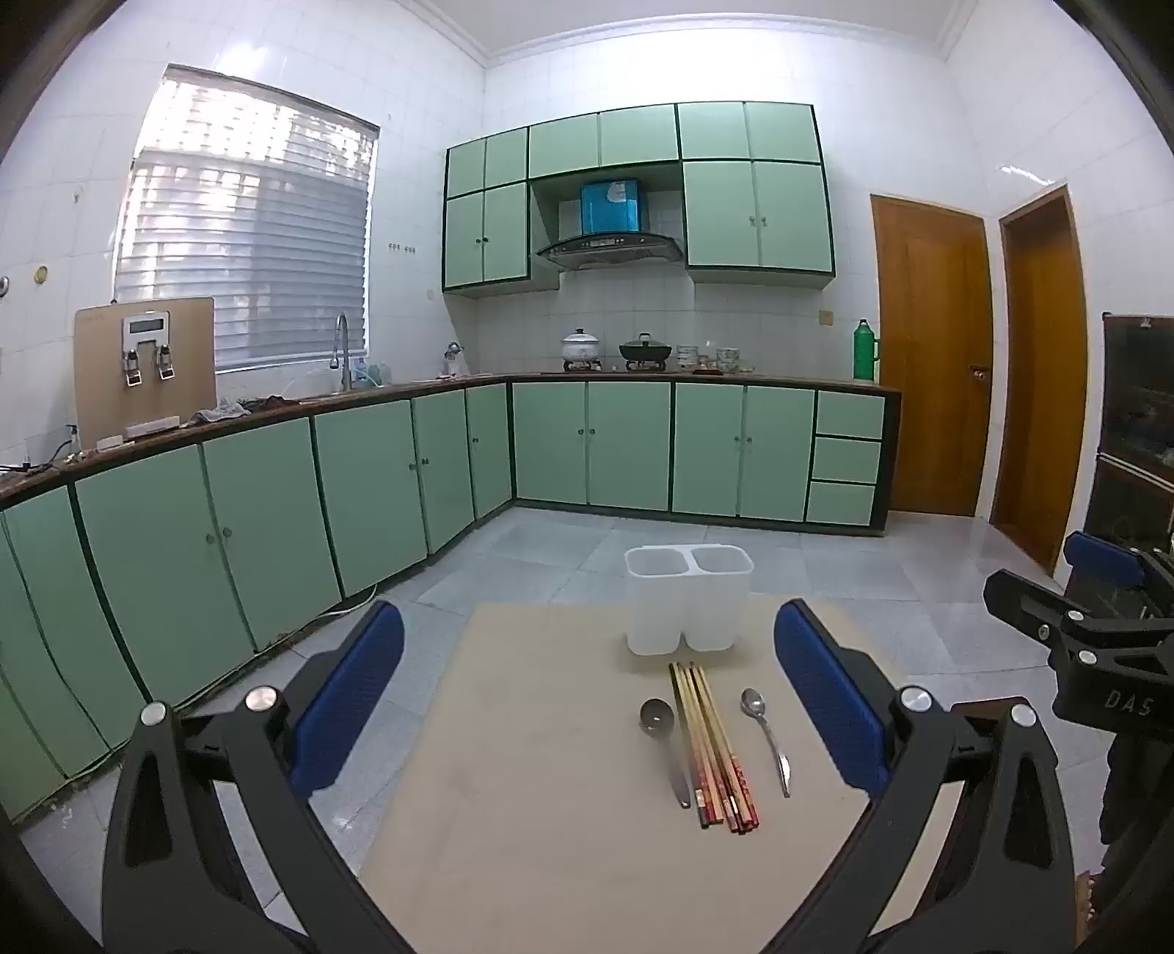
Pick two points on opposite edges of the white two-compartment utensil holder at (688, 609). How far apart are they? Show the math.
Physical span ≈ 13.6 cm
Edge pixels: (688, 544), (690, 649)
Span in the image = √((690 − 688)² + (649 − 544)²) = 105 px
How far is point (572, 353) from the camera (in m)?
2.563
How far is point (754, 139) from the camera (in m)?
1.752
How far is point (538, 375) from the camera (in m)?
2.491
